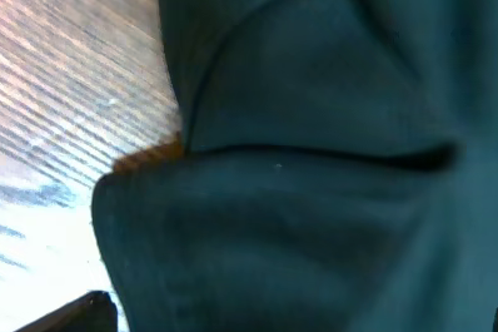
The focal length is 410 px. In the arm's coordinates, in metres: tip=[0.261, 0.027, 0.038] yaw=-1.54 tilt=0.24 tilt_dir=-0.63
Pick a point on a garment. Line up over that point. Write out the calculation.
Garment: pixel (441, 95)
Where the gripper would land: (284, 228)
Error right in the image: about 0.054 m
Error up in the image: about 0.045 m
Image right, in the arm's axes = (cos(yaw), sin(yaw)) = (cos(-1.54), sin(-1.54)) = (0.031, -1.000)
Image up, in the arm's axes = (-sin(yaw), cos(yaw)) = (1.000, 0.031)
Move = error right * image right + error up * image up = 0.054 * (0.031, -1.000) + 0.045 * (1.000, 0.031) = (0.047, -0.053) m
Target = tip + move = (0.261, 0.027) + (0.047, -0.053) = (0.308, -0.026) m
Distance to move = sqrt(0.047^2 + (-0.053)^2) = 0.071 m
Lined up before the move (within 0.02 m)? 0.071 >= 0.02, so no
